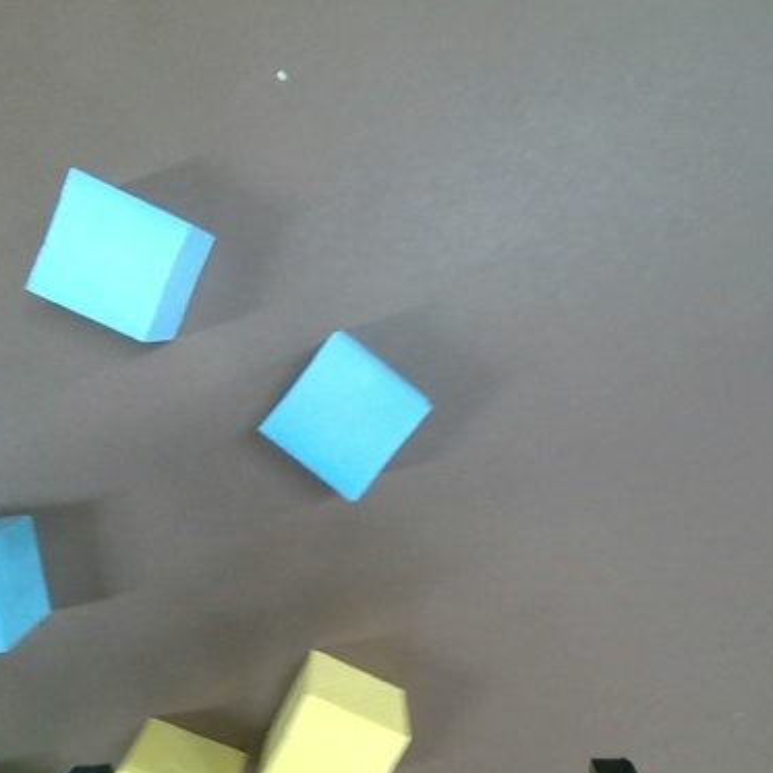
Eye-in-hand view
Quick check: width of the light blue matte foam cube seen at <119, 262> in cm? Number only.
7.4
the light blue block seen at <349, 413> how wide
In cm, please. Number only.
5.8
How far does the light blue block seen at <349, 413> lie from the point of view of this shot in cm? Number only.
39.1
